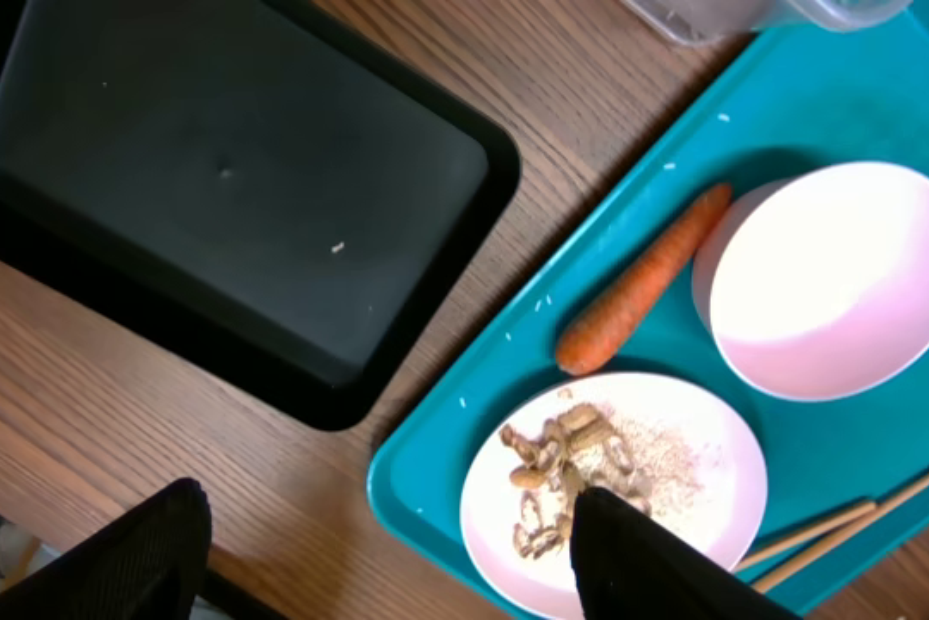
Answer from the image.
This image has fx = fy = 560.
Q1. If air were blown at the teal tray at (824, 97) from the photo's middle outward, which way would the teal tray at (824, 97) be pushed, right or left?
A1. Right.

Q2. In an unaltered print of this photo, which half, left or right, should you tell a friend to check for the part of the teal tray at (824, 97)?
A2. Right.

